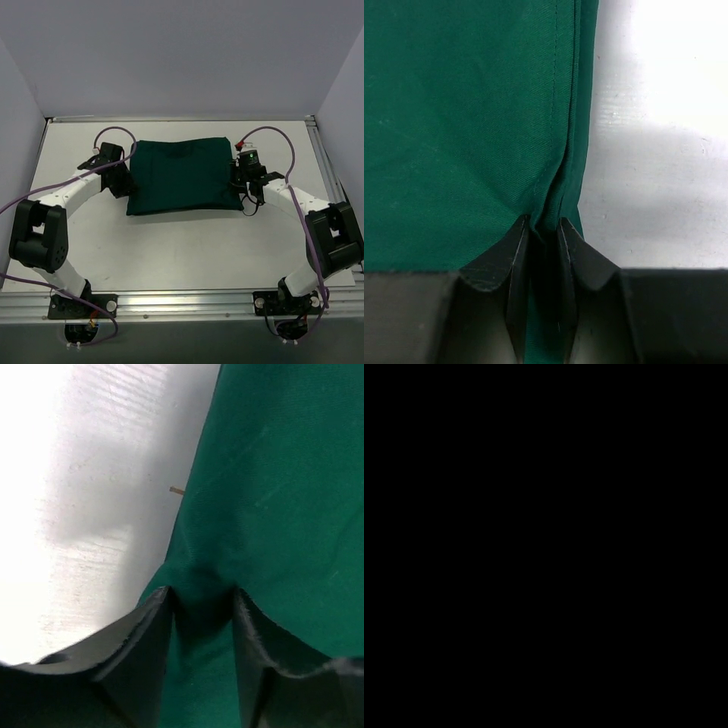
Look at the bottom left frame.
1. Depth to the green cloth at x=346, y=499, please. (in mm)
150
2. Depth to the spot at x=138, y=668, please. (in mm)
87
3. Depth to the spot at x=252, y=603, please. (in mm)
119
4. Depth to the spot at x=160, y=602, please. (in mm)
122
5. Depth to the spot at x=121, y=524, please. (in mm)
186
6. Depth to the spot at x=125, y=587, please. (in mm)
202
